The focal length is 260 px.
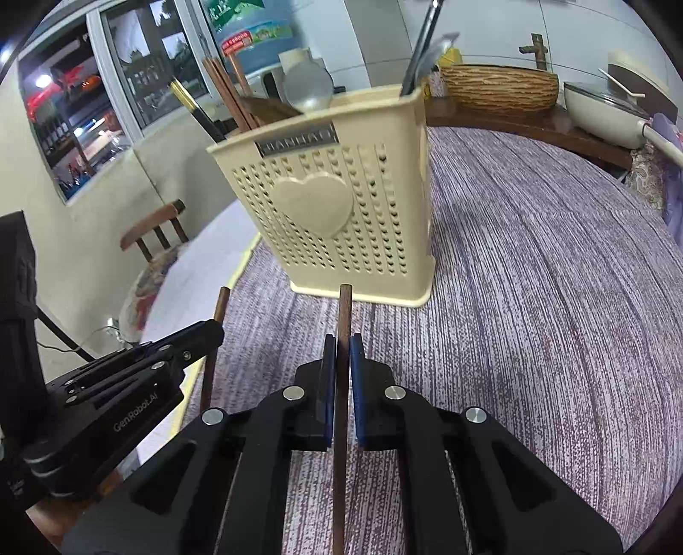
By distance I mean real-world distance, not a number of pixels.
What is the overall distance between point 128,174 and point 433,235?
2.984 ft

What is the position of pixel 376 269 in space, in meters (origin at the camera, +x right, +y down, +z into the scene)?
(0.025, -0.004, 0.188)

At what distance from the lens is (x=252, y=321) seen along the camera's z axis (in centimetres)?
23.8

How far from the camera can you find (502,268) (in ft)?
0.659

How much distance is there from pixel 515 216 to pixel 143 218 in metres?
0.984

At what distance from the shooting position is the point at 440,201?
293 millimetres

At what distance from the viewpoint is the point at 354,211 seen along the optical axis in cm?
15.3

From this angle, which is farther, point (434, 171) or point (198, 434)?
point (434, 171)

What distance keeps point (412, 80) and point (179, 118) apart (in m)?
0.928

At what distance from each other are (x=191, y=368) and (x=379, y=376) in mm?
209

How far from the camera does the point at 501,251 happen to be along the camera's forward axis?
214mm

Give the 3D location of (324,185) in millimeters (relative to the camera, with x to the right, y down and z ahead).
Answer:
(-10, -51, 143)

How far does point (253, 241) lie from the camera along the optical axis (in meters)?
0.338

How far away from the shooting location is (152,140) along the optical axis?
622 millimetres

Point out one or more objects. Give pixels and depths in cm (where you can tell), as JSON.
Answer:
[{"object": "cream perforated utensil holder", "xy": [341, 222], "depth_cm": 16.2}, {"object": "woven basket", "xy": [499, 87], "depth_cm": 43.4}, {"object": "white pan", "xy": [605, 111]}]

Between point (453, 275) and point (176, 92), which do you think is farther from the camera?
point (453, 275)

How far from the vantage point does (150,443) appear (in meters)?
0.158

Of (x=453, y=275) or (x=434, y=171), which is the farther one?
(x=434, y=171)
